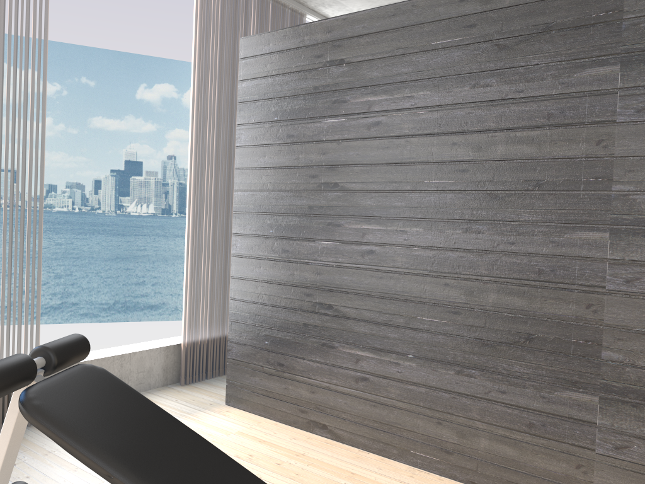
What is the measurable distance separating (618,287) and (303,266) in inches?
58.4

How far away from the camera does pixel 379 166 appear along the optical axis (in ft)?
8.76

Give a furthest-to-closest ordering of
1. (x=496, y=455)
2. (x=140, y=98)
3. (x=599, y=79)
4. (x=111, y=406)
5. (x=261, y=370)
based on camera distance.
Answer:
(x=140, y=98) → (x=261, y=370) → (x=496, y=455) → (x=599, y=79) → (x=111, y=406)

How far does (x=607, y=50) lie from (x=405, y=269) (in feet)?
3.91

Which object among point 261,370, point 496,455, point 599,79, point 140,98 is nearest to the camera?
point 599,79

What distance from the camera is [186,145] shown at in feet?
104

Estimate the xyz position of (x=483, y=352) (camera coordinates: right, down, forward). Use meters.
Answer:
(0.68, 0.47, 2.37)

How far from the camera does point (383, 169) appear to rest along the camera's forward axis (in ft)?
8.71

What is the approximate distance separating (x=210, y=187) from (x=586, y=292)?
2429 millimetres

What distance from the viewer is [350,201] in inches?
109

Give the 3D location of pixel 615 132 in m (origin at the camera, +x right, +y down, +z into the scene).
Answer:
(1.08, -0.40, 2.07)

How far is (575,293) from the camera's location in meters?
2.15

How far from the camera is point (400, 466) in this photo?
2.57 metres

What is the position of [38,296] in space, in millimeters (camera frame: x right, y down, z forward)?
(-1443, 277, 2835)

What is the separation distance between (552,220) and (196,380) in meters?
2.52

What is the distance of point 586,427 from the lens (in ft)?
6.98

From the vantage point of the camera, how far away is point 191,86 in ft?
11.7

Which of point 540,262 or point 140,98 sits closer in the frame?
point 540,262

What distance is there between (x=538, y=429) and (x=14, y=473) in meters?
2.16

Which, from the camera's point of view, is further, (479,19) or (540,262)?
(479,19)

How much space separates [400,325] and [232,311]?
3.64 feet

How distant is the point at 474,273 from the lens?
239 cm

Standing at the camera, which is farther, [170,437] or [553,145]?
[553,145]
